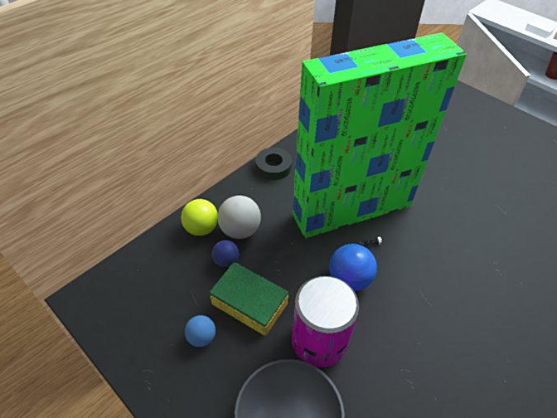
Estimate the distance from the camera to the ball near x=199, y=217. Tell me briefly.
Close to 68.2cm.
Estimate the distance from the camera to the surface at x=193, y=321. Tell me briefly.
Close to 58.7cm.
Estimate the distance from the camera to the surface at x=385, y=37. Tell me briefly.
Close to 239.7cm.
